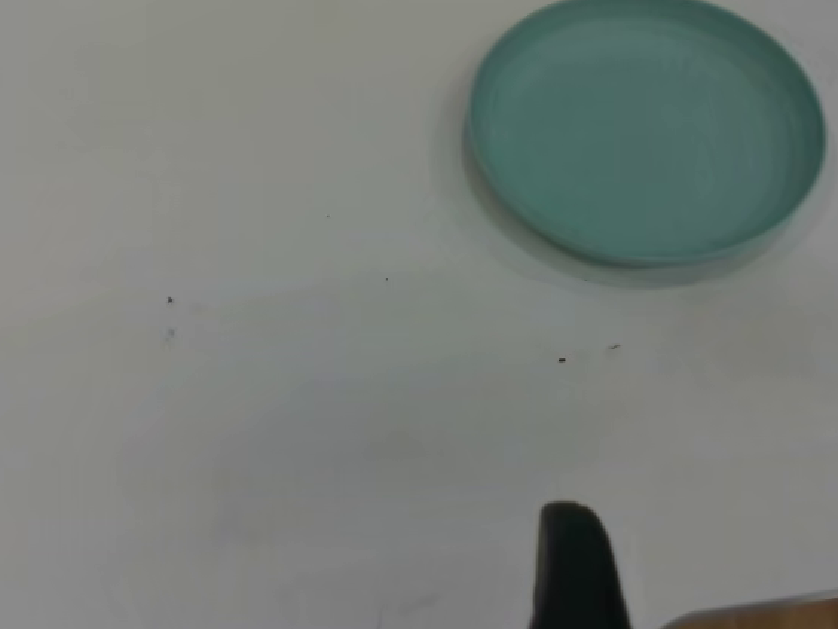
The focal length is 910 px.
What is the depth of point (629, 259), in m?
0.489
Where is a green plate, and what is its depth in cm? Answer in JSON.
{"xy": [644, 125], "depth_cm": 53.7}
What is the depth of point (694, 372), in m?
0.470
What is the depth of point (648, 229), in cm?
50.6
